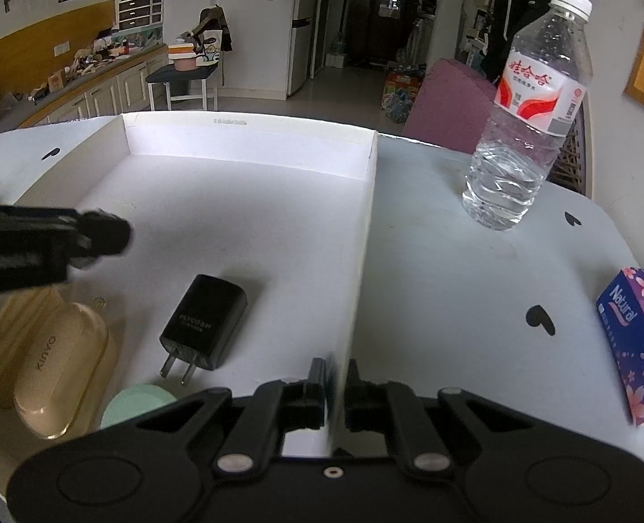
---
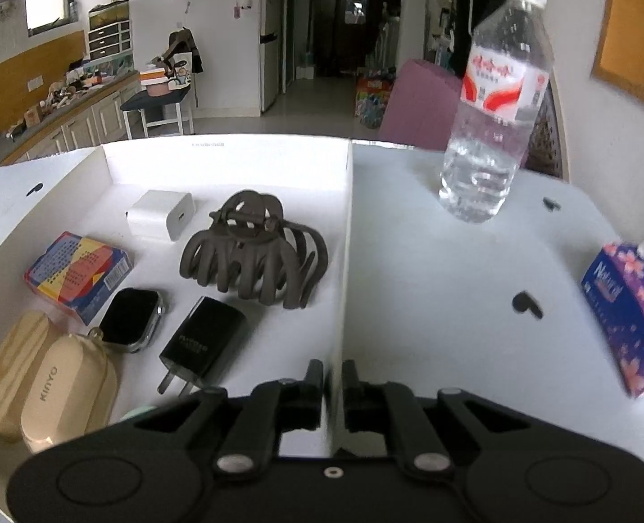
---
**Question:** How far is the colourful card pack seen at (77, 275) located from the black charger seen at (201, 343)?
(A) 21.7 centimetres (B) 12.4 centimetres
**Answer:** (B)

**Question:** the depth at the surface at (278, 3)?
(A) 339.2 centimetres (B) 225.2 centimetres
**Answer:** (B)

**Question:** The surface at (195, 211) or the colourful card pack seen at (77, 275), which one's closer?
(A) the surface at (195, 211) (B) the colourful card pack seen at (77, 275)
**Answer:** (B)

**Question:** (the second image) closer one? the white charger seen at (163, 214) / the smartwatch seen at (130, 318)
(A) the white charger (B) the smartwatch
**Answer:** (B)

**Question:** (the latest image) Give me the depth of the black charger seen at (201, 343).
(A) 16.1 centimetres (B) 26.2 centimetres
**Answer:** (A)

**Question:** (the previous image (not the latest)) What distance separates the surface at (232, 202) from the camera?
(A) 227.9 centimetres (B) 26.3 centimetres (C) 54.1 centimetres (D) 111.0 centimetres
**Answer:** (B)

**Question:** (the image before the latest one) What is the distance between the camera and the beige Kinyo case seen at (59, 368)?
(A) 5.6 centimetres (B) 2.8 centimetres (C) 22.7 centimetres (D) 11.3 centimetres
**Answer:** (D)

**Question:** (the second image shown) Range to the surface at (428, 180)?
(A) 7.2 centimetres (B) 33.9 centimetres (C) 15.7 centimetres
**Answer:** (B)

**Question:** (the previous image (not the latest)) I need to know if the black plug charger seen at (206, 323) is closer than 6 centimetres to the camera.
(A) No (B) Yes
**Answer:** (A)

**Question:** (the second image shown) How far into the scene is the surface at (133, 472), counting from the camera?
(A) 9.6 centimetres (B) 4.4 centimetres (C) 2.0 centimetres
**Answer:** (B)

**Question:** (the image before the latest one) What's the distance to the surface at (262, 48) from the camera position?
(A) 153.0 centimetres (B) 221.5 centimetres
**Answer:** (B)

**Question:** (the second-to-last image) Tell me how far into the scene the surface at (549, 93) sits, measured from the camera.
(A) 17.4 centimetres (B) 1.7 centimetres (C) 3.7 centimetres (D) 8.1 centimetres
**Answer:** (A)

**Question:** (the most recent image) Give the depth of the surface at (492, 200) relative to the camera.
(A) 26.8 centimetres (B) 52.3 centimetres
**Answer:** (A)

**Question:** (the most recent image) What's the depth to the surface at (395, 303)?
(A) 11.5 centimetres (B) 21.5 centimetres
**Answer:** (B)

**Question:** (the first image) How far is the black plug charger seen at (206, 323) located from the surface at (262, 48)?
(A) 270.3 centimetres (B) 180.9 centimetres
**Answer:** (A)

